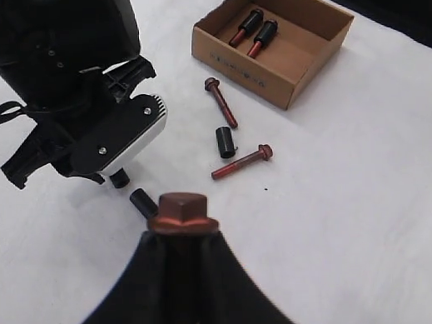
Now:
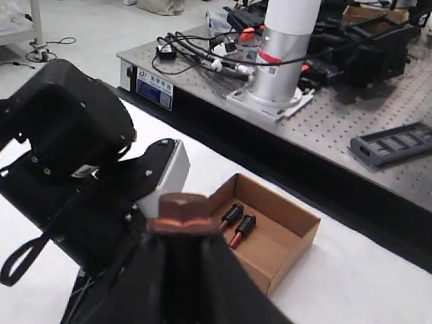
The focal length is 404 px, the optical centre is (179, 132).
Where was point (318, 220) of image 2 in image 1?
[350, 18]
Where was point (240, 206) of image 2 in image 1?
[260, 12]
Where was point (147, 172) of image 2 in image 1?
moved
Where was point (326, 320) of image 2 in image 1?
[353, 123]
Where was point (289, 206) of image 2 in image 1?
[317, 5]
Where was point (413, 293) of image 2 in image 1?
out of view
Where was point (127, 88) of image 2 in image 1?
out of view
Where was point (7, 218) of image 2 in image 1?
out of view
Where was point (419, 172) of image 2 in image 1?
out of view
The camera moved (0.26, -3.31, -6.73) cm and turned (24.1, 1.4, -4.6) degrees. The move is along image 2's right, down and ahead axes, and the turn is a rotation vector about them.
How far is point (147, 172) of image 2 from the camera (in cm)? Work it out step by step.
Match in image 1: it moved, so can't triangulate
Depth ≈ 32.0 cm
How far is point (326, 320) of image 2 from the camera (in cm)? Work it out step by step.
Match in image 1: (353, 123)
Lens distortion: small
Without the rotation = (353, 123) rotated by (-24.1, -1.4, 4.6) degrees = (350, 317)
Disparity in x = 350 − 326 = 24 px
Pixels from centre = 350 − 179 = 171 px
Depth = (focal length × move right − pixels from centre × move ahead) / disparity = (404 × 0.26 − 171 × (-6.73)) / 24 = (105.04 − (-1150.83)) / 24 = 1255.87 / 24 = 52.3 cm
